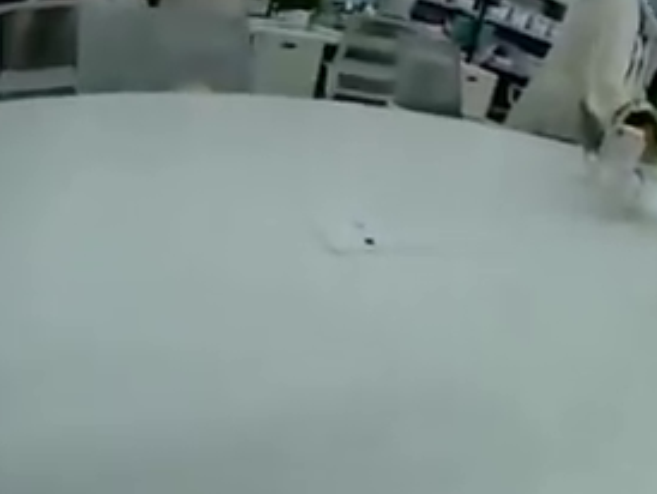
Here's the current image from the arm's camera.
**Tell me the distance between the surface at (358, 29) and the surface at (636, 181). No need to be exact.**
roughly 2.12 metres

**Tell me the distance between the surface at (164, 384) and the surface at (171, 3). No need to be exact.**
roughly 2.26 metres

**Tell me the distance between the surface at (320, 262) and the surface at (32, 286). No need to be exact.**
roughly 0.24 metres

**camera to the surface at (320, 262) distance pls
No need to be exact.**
The camera is 0.43 metres from the surface at (320, 262).

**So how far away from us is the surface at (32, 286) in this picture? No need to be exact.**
The surface at (32, 286) sits about 0.34 metres away.

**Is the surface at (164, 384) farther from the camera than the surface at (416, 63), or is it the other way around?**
That would be the surface at (416, 63).

